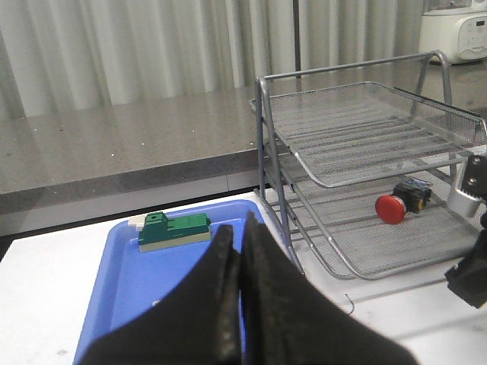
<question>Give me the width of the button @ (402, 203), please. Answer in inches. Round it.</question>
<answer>~2 in</answer>
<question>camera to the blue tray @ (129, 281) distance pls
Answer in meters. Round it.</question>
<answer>~0.56 m</answer>
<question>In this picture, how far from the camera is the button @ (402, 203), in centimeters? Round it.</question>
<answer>~56 cm</answer>
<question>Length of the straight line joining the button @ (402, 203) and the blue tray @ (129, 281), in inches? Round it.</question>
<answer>~17 in</answer>
